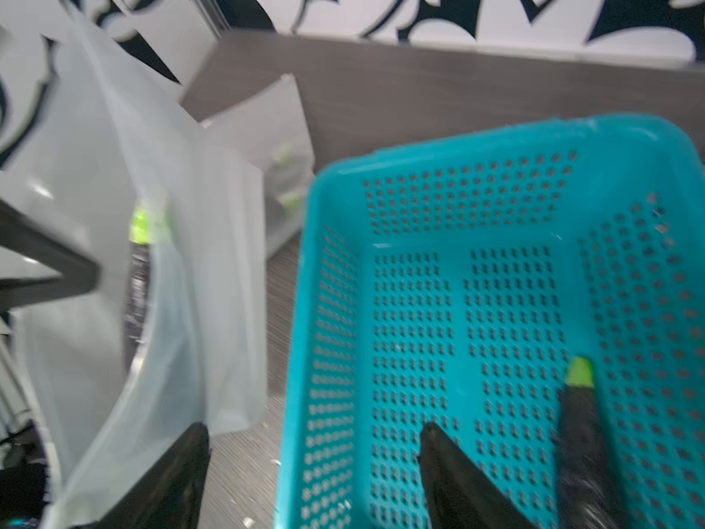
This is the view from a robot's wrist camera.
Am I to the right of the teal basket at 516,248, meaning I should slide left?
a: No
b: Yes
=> a: No
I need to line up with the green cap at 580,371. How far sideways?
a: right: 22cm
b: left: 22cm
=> a: right: 22cm
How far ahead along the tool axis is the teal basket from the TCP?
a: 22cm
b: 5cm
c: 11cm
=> a: 22cm
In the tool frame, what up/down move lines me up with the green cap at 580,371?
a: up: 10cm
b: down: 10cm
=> b: down: 10cm
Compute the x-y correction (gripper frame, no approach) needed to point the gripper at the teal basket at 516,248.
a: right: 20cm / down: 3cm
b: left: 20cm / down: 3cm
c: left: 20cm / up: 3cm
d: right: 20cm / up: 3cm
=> a: right: 20cm / down: 3cm
